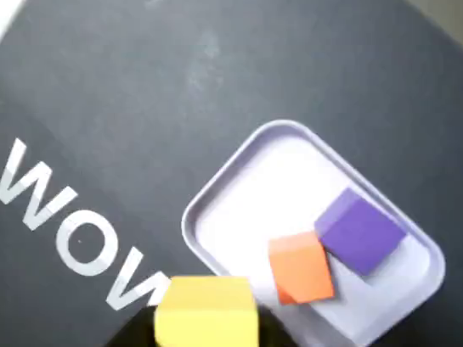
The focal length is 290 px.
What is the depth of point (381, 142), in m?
0.15
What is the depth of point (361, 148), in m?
0.16
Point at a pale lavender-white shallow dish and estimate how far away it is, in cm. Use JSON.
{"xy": [224, 195], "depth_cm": 16.5}
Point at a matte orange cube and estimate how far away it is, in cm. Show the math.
Position in the image: (301, 266)
Edge pixels: (273, 274), (328, 262)
Size in the image = √((328 − 273)² + (274 − 262)²) = 56 px
Actual size ≈ 2.6 cm
Depth = focal length × actual size ÷ size in the image = 290 × 2.6 ÷ 56 = 13.5 cm
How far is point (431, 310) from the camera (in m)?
0.16
